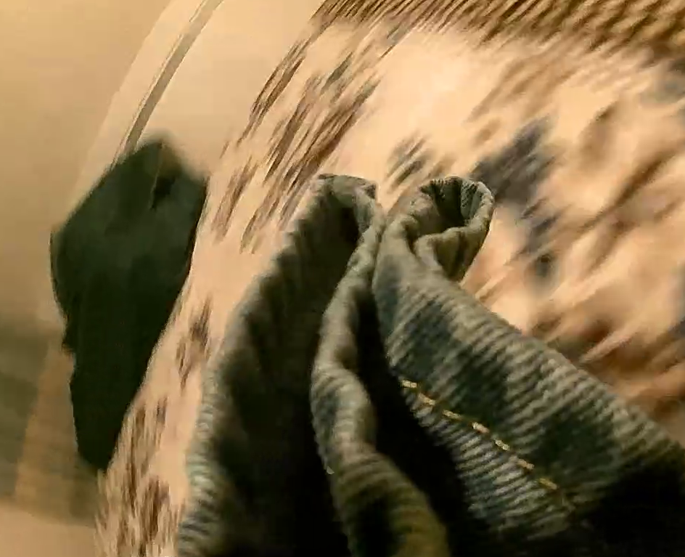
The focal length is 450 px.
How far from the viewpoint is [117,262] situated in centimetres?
108.2

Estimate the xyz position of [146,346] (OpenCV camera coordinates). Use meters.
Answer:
(-0.542, 0.176, 1.146)

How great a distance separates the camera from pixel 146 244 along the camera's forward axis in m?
1.151

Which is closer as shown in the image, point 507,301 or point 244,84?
point 507,301

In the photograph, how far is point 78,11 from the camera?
119.2 centimetres

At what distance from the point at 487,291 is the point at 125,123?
1.534 metres

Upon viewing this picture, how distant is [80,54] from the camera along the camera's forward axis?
1.277m

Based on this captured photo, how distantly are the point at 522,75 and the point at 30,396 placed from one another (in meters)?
2.067

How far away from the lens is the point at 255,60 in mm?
1373

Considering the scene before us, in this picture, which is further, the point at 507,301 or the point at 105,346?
the point at 105,346

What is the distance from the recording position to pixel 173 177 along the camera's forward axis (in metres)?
1.446

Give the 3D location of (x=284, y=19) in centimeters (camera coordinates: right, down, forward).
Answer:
(-20.3, -87.6, 132.7)

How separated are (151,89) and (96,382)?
98.8 cm

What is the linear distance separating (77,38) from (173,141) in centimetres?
58.3

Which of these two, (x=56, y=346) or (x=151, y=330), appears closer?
(x=151, y=330)

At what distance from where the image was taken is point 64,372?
69.60 inches

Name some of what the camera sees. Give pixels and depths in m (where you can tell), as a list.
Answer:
- pants (448, 454)
- dark garment (121, 287): 1.081 m

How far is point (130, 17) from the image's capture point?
125.4cm
